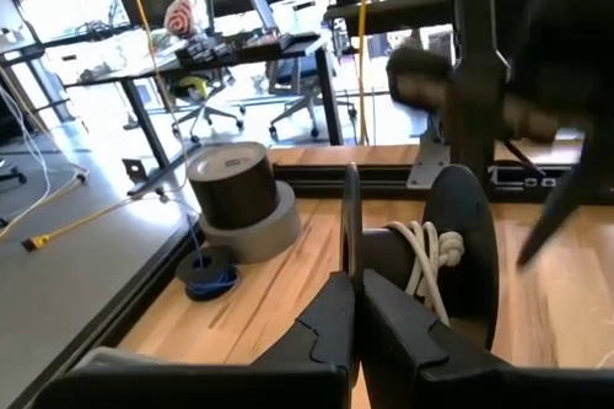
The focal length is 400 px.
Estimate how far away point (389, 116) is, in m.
2.99
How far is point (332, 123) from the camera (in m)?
2.25
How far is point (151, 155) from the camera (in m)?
3.26
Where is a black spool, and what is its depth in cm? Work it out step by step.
Location: (230, 171)
Opposite edges: (197, 196), (272, 173)
Size in pixels = sqrt((272 - 197)^2 + (196 - 173)^2) = 78 px
True size: about 9.8 cm
Depth = focal length * true size / size in pixels = 400 * 9.8 / 78 = 50.3 cm
